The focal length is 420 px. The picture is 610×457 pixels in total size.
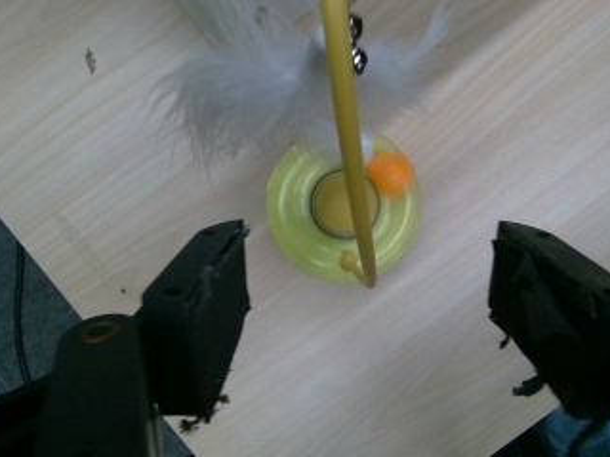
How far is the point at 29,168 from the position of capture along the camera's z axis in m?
0.286

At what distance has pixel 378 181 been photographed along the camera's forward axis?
22.7 centimetres

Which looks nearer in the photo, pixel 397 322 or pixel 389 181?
pixel 389 181

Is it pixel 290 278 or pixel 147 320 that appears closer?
pixel 147 320

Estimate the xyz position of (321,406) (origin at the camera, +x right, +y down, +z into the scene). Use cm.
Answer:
(1.2, 12.5, 29.0)

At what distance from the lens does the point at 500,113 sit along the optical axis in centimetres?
27.0

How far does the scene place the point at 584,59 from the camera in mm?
265

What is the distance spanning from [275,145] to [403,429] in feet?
0.714

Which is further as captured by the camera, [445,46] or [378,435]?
[378,435]

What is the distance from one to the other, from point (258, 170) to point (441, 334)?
0.169 m

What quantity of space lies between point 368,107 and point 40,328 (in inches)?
38.66

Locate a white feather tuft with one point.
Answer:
(256, 79)

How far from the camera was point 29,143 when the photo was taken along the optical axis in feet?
0.935

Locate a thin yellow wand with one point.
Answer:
[349, 134]

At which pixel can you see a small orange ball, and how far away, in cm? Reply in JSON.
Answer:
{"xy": [387, 172], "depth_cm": 22.4}

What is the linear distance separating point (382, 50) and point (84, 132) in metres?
0.204

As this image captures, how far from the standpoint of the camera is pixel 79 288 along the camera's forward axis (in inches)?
11.46

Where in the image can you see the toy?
(344, 212)

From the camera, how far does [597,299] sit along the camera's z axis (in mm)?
65

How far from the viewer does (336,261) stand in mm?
232

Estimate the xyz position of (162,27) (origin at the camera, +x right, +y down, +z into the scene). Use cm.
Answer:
(-9.2, -13.1, 27.6)
